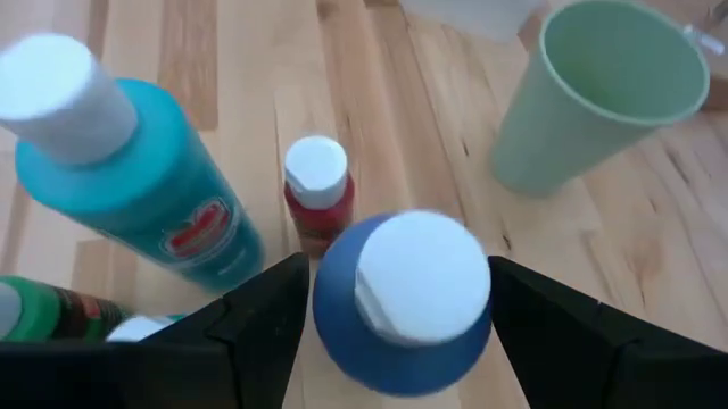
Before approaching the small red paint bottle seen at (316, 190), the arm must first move 0.030 meters to the left and 0.008 meters up.
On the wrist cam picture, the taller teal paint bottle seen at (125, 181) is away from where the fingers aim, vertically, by 0.025 meters up.
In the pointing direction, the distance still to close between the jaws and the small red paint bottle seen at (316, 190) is 0.049 meters.
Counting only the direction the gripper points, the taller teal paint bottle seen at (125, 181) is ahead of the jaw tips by 0.007 meters.
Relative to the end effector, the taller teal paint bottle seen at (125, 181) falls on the left.
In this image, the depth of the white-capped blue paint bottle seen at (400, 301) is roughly 0.073 meters.
